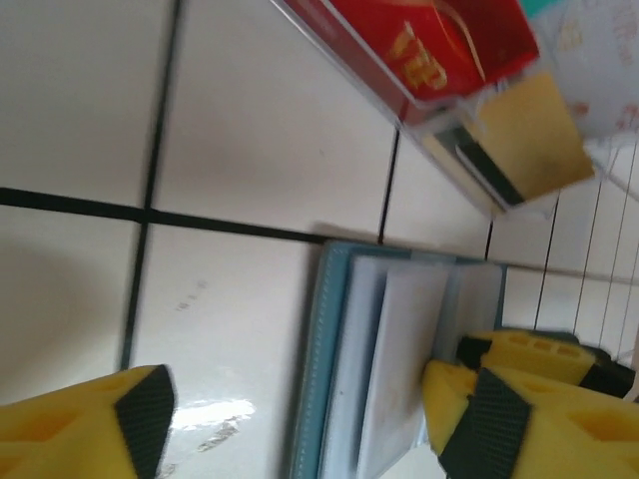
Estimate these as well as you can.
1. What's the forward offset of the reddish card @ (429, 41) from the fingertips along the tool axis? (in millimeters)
Around 83mm
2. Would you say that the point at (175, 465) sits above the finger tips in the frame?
No
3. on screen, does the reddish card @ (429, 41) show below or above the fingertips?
Above
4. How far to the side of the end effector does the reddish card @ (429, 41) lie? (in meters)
0.037m to the right
